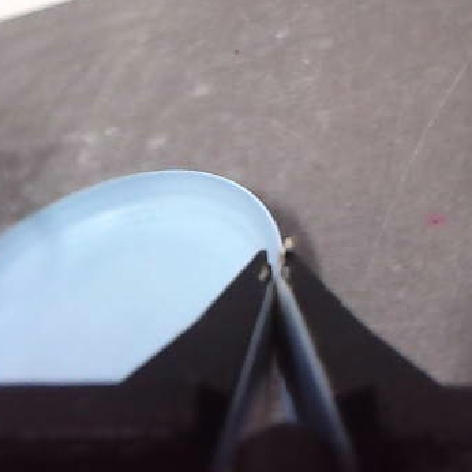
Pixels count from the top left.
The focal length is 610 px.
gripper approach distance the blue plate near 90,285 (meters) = 0.161
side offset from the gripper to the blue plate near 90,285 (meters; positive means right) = -0.097
